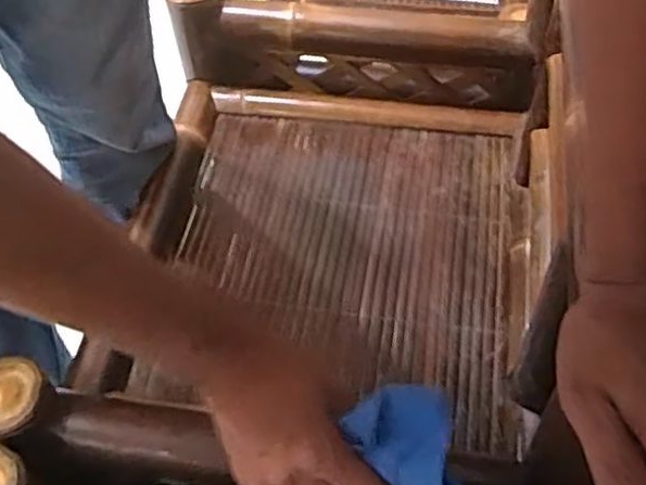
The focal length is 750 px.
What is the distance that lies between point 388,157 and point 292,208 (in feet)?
0.45

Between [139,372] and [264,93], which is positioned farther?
[264,93]

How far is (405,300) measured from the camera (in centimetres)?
80.2

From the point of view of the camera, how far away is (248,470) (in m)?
0.47

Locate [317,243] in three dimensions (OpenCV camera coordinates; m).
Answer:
(-0.007, 0.000, 0.852)

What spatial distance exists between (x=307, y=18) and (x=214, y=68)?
0.15 m

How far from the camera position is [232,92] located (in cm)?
98.1

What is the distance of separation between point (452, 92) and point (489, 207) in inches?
7.48

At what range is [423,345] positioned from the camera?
0.77 meters

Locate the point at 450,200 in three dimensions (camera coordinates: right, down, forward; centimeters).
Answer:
(14.7, -5.1, 87.4)

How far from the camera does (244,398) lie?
43.8cm

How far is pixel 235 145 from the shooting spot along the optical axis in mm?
942

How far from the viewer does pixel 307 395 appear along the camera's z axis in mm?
451

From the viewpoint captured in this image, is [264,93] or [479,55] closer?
[479,55]

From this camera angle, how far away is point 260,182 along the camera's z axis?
0.91 meters

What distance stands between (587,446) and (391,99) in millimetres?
707

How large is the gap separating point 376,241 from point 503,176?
0.18 m

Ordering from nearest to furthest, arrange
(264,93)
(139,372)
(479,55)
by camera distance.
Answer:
(139,372) < (479,55) < (264,93)

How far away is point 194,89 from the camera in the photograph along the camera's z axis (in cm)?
97.5

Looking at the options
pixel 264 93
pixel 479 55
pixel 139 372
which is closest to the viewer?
pixel 139 372

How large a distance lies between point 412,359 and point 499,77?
1.298ft

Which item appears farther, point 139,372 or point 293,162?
point 293,162

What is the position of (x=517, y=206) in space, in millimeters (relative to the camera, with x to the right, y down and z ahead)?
(220, -42, 855)
